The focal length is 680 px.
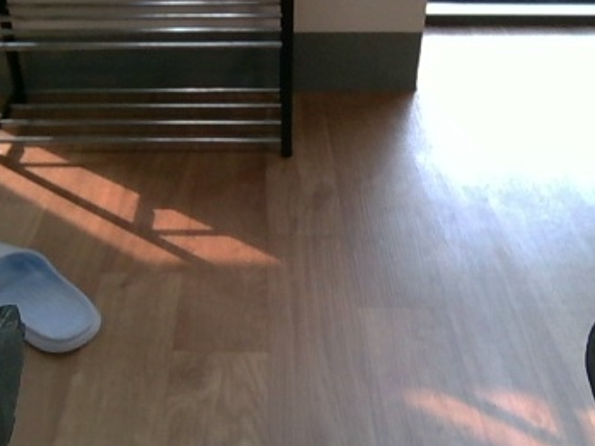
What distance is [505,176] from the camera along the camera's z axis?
3.570 ft

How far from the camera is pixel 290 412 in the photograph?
721 millimetres

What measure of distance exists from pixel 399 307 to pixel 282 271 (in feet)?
0.507

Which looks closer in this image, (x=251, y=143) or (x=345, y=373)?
(x=345, y=373)

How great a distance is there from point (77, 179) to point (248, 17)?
431 mm

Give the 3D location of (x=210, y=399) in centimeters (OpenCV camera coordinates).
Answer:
(-9.3, 18.7, 72.9)

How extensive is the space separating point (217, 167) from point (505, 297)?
18.67 inches

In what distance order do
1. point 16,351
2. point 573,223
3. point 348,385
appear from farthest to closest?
1. point 573,223
2. point 348,385
3. point 16,351

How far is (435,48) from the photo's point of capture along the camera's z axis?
148.9 centimetres

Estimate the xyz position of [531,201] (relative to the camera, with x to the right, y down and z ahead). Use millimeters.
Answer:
(346, -33, 1033)

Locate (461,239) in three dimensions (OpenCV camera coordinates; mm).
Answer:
(223, 21, 951)

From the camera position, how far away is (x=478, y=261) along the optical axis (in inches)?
36.05

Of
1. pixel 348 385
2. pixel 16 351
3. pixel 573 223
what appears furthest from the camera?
pixel 573 223

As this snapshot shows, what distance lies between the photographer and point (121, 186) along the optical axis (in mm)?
1023

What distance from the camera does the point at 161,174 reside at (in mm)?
1053

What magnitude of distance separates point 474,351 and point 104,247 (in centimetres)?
48.6

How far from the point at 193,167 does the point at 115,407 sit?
46.1 cm

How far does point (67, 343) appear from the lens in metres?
0.759

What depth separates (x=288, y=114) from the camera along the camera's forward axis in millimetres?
1126

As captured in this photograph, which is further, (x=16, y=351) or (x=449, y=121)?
(x=449, y=121)

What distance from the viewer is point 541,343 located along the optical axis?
2.645 feet

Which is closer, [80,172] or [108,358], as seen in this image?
[108,358]

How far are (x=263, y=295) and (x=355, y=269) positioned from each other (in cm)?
12.9
